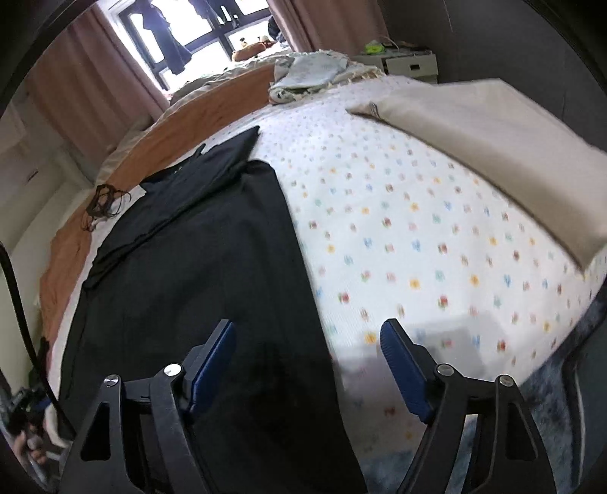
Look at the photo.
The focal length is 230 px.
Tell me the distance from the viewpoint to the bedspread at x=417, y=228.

approximately 16.3 centimeters

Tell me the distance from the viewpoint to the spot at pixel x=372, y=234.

approximately 17.4 centimeters

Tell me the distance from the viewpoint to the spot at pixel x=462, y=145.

approximately 16.1 centimeters

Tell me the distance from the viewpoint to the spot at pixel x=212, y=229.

approximately 24.1 centimeters

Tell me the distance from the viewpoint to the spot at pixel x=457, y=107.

approximately 20.0 centimeters

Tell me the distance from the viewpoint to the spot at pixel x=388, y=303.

approximately 14.0 centimeters

